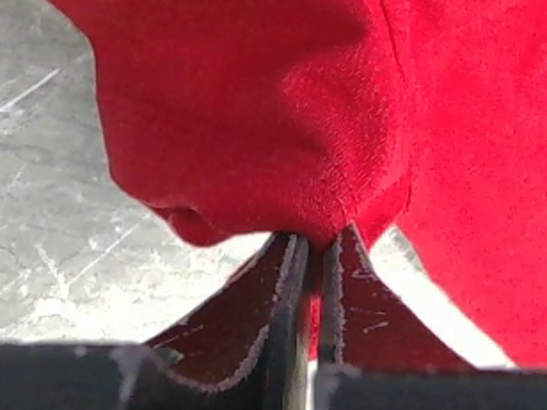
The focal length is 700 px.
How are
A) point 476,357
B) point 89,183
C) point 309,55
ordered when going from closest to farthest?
point 309,55 < point 89,183 < point 476,357

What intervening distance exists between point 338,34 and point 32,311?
0.15 m

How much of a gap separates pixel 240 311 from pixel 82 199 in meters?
0.16

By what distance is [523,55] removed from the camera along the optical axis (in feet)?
0.94

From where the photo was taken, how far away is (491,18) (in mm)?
263

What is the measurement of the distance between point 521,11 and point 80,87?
17.3 centimetres

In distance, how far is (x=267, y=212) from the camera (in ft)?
0.49

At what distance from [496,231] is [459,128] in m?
0.07

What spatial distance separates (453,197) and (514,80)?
0.06 metres

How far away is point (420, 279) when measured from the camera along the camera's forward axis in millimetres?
344

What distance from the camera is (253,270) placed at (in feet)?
0.36

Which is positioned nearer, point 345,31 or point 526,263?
point 345,31

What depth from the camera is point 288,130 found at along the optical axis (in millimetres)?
162

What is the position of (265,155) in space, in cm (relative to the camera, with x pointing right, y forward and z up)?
(-0.2, 16.4, 1.2)

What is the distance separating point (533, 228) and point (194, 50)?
9.06 inches

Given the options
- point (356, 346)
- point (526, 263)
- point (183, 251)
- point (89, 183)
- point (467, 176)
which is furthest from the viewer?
point (526, 263)

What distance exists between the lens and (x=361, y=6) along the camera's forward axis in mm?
176

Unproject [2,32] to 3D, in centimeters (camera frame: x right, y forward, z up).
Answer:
(-7.5, 20.0, 4.9)

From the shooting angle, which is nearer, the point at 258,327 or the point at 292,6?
the point at 258,327

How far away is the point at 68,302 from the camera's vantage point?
260 mm

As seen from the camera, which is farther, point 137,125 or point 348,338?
point 137,125

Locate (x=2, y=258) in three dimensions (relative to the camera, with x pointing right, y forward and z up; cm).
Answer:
(-8.8, 23.9, -1.7)

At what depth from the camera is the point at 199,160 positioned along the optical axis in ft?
0.59
